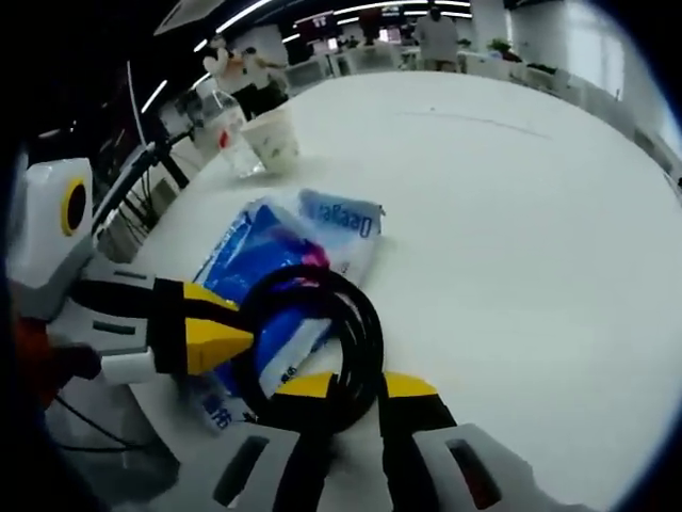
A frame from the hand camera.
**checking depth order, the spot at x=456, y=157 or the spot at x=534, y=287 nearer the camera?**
The spot at x=534, y=287

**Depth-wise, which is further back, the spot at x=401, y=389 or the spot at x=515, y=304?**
The spot at x=515, y=304

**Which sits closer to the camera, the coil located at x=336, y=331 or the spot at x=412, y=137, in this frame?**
The coil located at x=336, y=331

